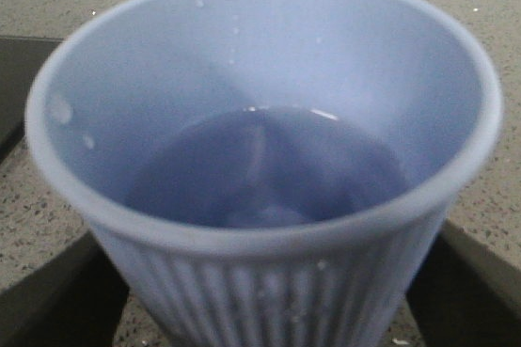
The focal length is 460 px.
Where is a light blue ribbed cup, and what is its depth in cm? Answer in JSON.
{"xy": [356, 50], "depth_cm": 10.8}
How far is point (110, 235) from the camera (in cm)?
6.3
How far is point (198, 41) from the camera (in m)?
0.112
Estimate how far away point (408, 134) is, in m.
0.101
